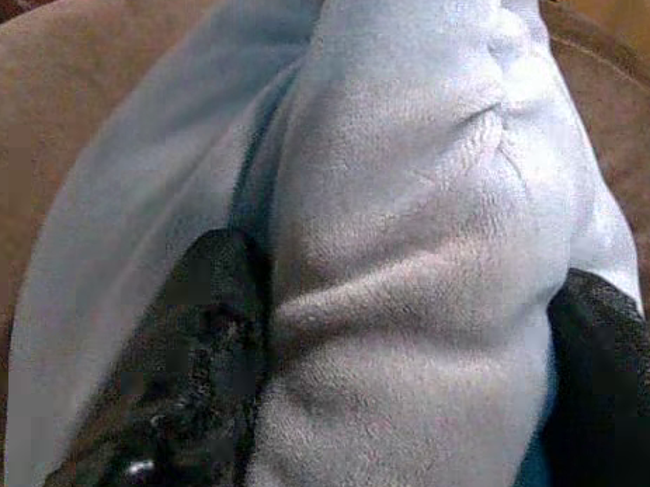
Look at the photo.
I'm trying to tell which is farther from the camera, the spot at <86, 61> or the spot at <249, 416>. spot at <86, 61>
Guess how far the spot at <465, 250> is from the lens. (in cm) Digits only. 6.9
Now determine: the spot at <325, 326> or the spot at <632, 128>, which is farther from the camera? spot at <632, 128>
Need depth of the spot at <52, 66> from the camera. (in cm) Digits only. 39.2
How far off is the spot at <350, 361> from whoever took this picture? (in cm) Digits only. 6.8
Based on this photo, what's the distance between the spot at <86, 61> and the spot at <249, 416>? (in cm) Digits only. 40.6
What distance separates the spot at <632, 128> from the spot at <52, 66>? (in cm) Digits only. 48.5
